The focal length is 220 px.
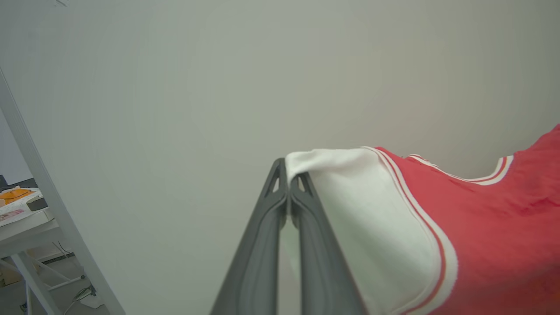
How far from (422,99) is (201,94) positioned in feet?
1.251

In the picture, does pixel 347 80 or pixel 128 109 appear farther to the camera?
pixel 347 80

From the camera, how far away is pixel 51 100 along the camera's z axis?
278 millimetres

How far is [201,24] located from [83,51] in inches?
6.47

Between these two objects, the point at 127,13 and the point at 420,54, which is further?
the point at 420,54

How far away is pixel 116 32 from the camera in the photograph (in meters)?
0.285

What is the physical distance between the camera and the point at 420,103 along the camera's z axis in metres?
0.382

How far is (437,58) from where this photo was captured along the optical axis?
0.376m

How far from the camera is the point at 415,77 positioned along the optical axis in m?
0.373

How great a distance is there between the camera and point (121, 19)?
0.285m

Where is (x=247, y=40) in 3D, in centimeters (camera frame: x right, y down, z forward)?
(-4.8, -16.6, 31.8)

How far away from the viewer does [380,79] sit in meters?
0.364

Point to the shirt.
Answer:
(503, 227)

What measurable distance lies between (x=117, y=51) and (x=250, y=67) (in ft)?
0.609

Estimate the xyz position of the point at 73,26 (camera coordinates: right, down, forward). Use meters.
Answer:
(-0.281, -0.169, 0.275)

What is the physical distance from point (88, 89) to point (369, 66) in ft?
1.391

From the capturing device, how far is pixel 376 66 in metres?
0.359
